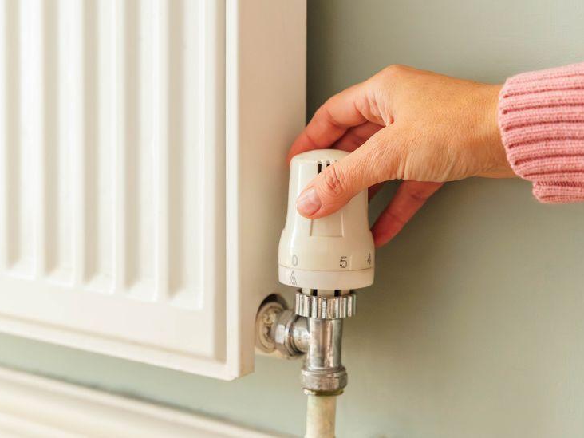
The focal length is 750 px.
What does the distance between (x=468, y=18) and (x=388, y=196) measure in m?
0.15

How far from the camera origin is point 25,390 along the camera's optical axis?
0.78 m

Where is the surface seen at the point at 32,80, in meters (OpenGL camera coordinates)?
(-0.22, 0.12, -0.64)

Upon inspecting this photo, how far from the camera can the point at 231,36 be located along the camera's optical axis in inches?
20.7

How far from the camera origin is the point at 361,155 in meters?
0.50

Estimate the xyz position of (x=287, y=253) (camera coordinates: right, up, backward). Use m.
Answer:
(0.00, -0.02, -0.53)

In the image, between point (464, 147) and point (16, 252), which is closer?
point (464, 147)

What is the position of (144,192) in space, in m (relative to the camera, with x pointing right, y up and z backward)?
(-0.11, 0.02, -0.58)

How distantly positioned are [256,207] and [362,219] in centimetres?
8

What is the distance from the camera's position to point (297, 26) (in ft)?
1.91

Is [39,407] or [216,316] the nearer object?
[216,316]

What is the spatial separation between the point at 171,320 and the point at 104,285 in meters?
0.08

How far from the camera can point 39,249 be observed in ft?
2.10

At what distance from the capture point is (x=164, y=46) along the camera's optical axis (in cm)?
55

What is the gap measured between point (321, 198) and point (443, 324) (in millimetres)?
156

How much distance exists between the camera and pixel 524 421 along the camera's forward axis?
56cm

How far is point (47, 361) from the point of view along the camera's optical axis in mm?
807

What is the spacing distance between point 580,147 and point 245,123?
23cm

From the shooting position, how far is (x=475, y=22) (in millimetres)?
550

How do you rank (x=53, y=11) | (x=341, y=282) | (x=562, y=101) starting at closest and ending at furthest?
(x=562, y=101)
(x=341, y=282)
(x=53, y=11)

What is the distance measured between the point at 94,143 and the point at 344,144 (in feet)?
0.66

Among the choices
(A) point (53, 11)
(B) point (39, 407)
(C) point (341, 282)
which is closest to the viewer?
(C) point (341, 282)
